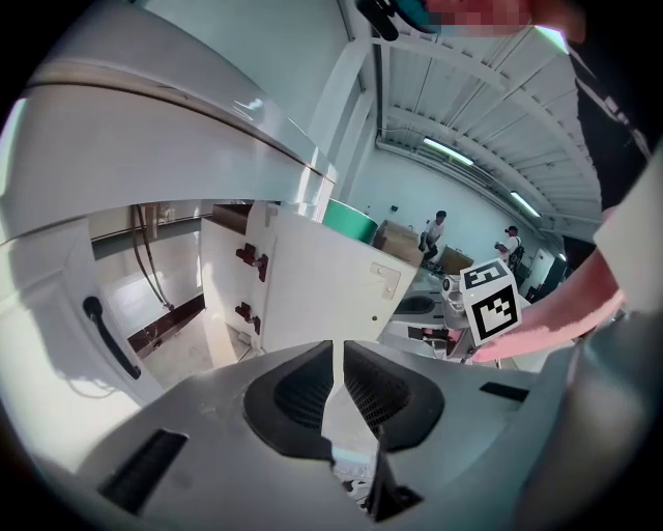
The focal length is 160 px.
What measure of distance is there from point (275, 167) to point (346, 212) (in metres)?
0.548

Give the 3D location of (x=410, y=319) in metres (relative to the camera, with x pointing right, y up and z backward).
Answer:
(0.102, -0.072, -0.189)

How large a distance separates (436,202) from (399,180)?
1108 millimetres

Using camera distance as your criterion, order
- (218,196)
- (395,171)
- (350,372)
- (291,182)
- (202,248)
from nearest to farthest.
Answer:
(350,372) → (218,196) → (291,182) → (202,248) → (395,171)

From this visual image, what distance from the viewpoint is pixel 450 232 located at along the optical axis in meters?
3.530

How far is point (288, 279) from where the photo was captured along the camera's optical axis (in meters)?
0.302

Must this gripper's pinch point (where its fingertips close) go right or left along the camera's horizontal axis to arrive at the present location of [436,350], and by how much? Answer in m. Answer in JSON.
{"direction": "right", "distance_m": 0.135}

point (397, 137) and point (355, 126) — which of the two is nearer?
point (355, 126)

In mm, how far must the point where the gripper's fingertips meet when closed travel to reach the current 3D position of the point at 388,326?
121

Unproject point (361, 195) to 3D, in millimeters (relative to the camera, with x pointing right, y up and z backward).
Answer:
(695, 1816, -3810)

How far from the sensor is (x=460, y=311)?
0.155m

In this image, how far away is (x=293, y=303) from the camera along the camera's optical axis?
31.1 centimetres

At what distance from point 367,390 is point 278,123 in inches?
11.46

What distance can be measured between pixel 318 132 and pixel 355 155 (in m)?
1.634

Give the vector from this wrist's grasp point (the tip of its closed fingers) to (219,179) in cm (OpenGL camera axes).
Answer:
(-14.1, 15.3, -3.4)

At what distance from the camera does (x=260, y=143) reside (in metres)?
0.171

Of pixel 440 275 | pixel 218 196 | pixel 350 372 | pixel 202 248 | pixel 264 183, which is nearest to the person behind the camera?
pixel 350 372

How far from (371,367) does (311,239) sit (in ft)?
0.721

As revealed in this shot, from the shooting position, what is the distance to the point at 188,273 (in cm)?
52.6

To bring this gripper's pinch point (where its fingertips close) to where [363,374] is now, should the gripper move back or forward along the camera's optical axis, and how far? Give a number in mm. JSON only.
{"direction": "back", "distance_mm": 29}

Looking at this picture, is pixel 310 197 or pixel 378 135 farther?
pixel 378 135

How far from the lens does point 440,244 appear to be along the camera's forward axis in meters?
3.679

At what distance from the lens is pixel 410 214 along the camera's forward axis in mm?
3683

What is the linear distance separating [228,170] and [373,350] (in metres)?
0.232

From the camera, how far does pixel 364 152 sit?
2576 millimetres

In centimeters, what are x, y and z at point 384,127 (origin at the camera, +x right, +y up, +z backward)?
(107.6, 294.8, -259.1)

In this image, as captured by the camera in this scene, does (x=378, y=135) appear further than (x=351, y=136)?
Yes
